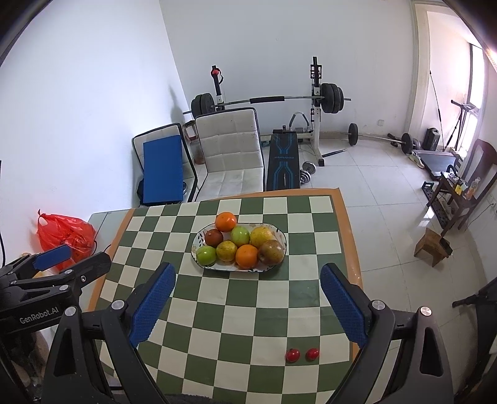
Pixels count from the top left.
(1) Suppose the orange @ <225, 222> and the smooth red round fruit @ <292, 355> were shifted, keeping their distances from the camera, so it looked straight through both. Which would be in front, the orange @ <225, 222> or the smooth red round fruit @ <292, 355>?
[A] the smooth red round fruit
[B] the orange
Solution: [A]
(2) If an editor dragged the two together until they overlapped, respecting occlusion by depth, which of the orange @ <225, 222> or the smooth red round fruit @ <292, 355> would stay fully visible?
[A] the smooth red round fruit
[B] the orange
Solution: [A]
